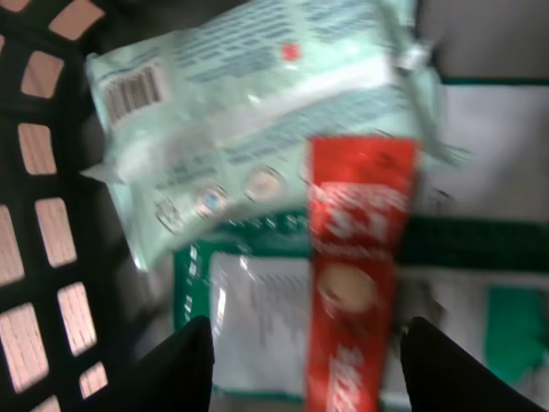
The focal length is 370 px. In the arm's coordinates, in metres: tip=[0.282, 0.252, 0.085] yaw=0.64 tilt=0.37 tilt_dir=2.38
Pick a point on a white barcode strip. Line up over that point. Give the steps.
White barcode strip: at (133, 90)
Where the gripper would land: (308, 292)
Offset right in the image ≈ -0.062 m
Offset up in the image ≈ 0.070 m
Image right, in the arm's axes = (cos(yaw), sin(yaw)) = (cos(0.64), sin(0.64)) = (0.802, 0.597)
Image up, in the arm's axes = (-sin(yaw), cos(yaw)) = (-0.597, 0.802)
Move = offset right × image right + offset up × image up = -0.062 × (0.802, 0.597) + 0.070 × (-0.597, 0.802) = (-0.092, 0.019) m
Target = tip + move = (0.282, 0.252) + (-0.092, 0.019) = (0.190, 0.271) m
Length of the move = √((-0.092)² + 0.019²) = 0.094 m
Lined up before the move (within 0.02 m)? 0.094 ≥ 0.02, so no
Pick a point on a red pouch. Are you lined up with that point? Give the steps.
Red pouch: at (364, 165)
Where the gripper would land: (308, 292)
Offset right in the image ≈ 0.017 m
Offset up in the image ≈ 0.045 m
Image right, in the arm's axes = (cos(yaw), sin(yaw)) = (cos(0.64), sin(0.64)) = (0.802, 0.597)
Image up, in the arm's axes = (-sin(yaw), cos(yaw)) = (-0.597, 0.802)
Move = offset right × image right + offset up × image up = 0.017 × (0.802, 0.597) + 0.045 × (-0.597, 0.802) = (-0.013, 0.046) m
Target = tip + move = (0.282, 0.252) + (-0.013, 0.046) = (0.269, 0.298) m
Length of the move = √((-0.013)² + 0.046²) = 0.048 m
Lined up (within 0.02 m)? 0.048 ≥ 0.02, so no
